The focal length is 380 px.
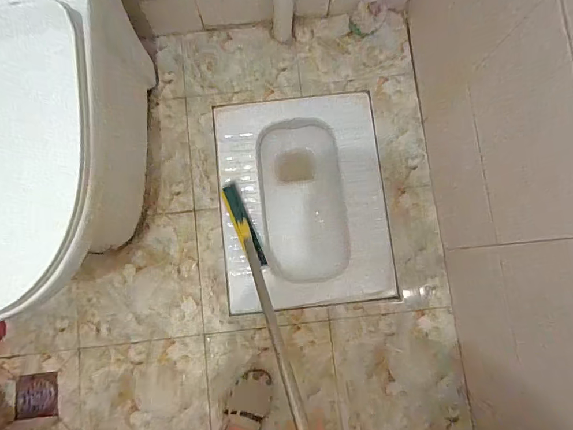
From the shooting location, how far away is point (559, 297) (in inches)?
22.36

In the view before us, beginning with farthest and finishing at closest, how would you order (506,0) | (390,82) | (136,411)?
(390,82) > (136,411) > (506,0)

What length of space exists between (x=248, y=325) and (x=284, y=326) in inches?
3.51

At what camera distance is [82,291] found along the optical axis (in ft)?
3.02

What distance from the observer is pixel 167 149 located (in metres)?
0.98

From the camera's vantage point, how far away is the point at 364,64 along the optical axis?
1014 millimetres

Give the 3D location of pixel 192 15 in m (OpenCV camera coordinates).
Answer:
(-0.246, -0.521, 0.990)

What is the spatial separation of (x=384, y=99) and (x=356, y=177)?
0.22 m

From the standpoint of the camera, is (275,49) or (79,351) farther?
(275,49)

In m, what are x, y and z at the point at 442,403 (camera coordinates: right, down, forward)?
(0.374, 0.452, 0.910)

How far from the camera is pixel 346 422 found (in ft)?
2.91

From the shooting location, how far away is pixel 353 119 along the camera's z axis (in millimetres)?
994

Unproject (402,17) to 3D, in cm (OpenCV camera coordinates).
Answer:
(31.1, -52.8, 101.0)

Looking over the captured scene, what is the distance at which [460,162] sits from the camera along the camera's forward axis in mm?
824

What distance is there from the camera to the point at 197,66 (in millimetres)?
1018

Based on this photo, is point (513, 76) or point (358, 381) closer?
point (513, 76)

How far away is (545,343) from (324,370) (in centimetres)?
47.0

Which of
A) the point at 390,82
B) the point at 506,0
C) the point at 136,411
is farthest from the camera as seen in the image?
the point at 390,82

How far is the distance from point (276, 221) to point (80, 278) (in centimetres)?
51.4

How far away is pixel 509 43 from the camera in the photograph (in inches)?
24.72

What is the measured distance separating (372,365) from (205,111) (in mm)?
766

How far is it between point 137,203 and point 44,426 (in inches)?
22.44

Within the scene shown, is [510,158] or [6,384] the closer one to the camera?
[510,158]
